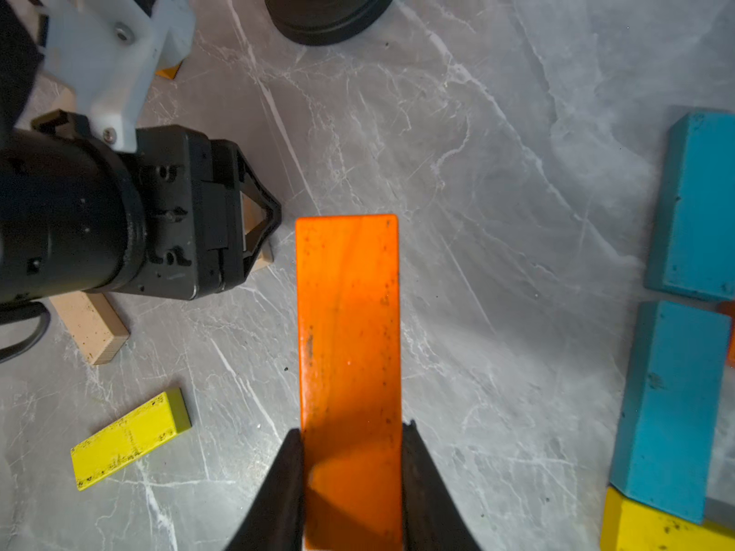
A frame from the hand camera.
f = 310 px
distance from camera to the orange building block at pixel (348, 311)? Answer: Somewhere near 8.8 centimeters.
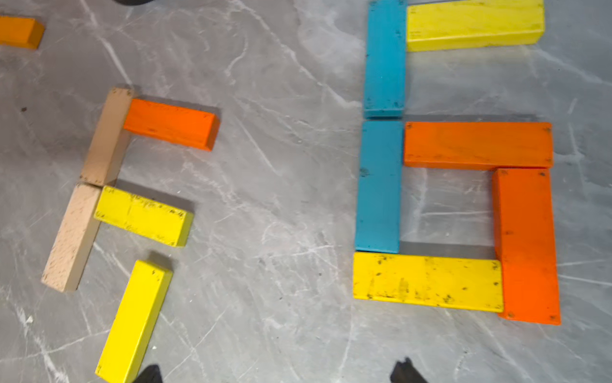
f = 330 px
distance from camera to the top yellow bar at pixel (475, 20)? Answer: Somewhere near 25.4 centimeters.
